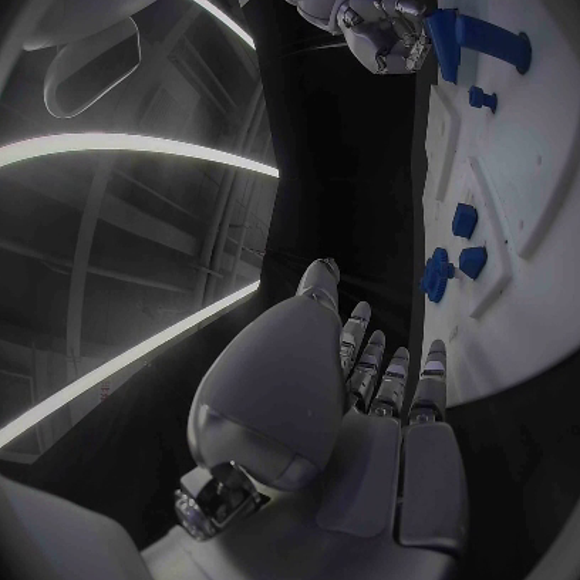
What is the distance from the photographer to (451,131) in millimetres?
149

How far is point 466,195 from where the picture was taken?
0.409 feet

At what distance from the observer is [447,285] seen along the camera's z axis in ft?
0.610

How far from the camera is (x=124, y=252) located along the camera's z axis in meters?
1.585

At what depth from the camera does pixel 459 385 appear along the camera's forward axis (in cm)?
11.8

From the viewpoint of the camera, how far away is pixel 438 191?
21.0cm
